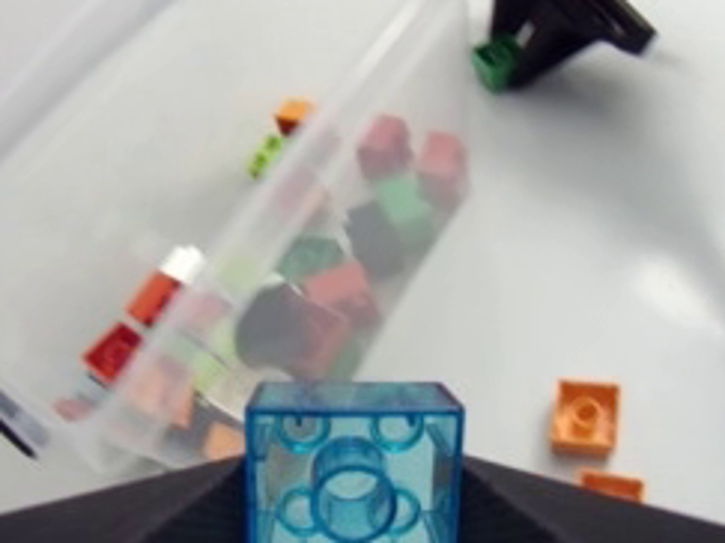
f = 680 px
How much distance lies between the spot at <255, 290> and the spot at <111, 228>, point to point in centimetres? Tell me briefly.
Measured in 3D, the distance from the spot at <255, 290> to the spot at <111, 228> is 17.1 cm.

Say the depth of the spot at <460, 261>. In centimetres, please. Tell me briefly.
The distance from the camera to the spot at <460, 261> is 38.5 cm.

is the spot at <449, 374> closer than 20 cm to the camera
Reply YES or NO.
NO

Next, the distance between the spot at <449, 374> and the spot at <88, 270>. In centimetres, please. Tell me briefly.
Straight-line distance, the spot at <449, 374> to the spot at <88, 270>: 20.5 cm.

